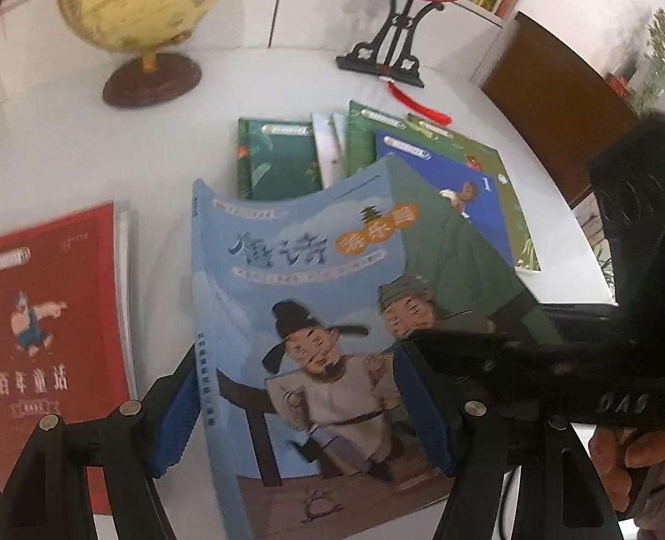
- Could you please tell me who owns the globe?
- Sorry, the photo can't tell me that.
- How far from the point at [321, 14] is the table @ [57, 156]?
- Approx. 0.435m.
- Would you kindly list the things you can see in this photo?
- I can see a globe, a black stand with a red tassel, several picture books in blue, green and red, a white table, a black gripper and part of a hand.
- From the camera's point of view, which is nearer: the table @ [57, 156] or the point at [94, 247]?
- The point at [94, 247].
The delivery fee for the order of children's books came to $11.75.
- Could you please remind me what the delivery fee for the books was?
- It was $11.75.
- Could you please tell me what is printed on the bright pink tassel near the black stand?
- The tassel near the black stand is actually red, not pink, and no printing can be seen on it.
